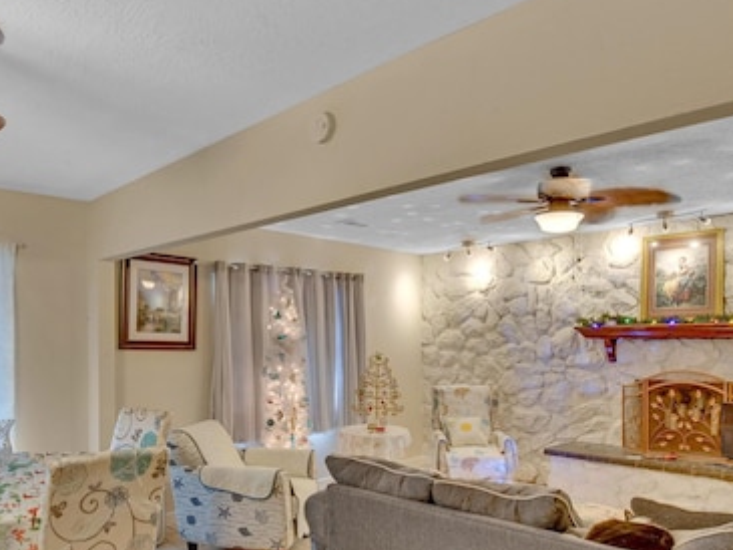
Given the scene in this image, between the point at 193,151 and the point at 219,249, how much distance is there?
164cm

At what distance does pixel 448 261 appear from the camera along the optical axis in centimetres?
646

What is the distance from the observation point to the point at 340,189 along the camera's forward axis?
93.5 inches

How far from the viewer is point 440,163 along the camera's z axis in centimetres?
206

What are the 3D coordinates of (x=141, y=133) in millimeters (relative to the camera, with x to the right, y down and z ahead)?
(-1141, -706, 2881)

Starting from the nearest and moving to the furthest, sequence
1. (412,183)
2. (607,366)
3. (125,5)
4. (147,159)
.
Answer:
1. (125,5)
2. (412,183)
3. (147,159)
4. (607,366)

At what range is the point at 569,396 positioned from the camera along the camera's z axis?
5484 millimetres

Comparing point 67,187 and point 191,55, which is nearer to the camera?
point 191,55

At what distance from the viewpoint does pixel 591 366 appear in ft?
17.7

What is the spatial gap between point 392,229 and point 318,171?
2771 millimetres

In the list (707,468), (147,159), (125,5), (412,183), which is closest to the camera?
(125,5)

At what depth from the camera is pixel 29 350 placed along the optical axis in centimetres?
384

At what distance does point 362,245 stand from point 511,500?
3961 millimetres

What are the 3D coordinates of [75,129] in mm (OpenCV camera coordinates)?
(-1449, -716, 2803)

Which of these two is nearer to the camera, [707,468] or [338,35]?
[338,35]

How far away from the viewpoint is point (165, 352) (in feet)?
14.3

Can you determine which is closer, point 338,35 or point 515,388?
point 338,35

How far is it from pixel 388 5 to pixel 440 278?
4.76 meters

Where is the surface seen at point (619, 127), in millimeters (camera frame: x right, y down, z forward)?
(685, -395, 1705)

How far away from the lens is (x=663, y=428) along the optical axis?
503 centimetres

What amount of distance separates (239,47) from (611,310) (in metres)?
4.28

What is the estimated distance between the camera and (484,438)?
542cm

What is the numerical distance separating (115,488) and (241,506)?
1567 millimetres
